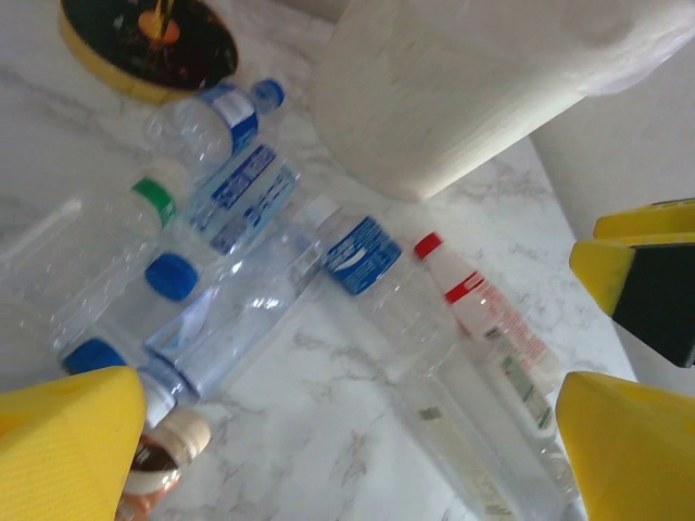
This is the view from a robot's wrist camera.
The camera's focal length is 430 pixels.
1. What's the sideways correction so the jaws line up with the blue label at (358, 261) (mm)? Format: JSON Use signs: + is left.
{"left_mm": -5}
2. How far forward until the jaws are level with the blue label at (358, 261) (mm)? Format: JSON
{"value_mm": 245}
